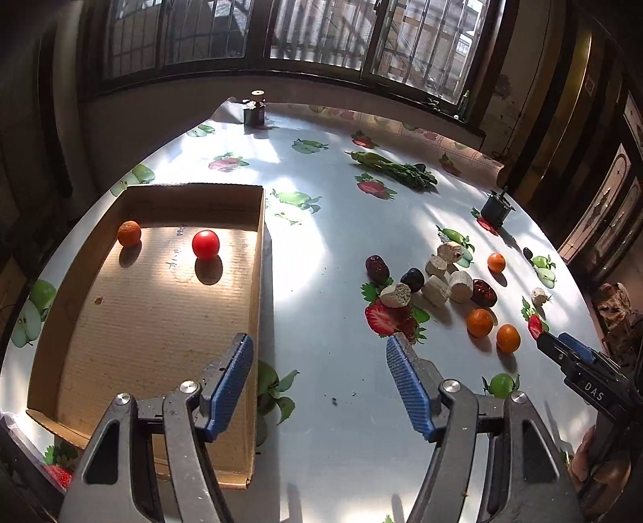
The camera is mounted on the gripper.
**For this image, determine the depth of pixel [220, 305]. A rough figure will do. Write numbers in words.**
eight inches

**What's the camera depth reading for pixel [314, 251]? A rough figure will do. Write numbers in words.**
eleven inches

**How far is the cardboard box near [257, 258] located from pixel [410, 194]? A rough figure will do. Write numbers in words.**
thirteen inches

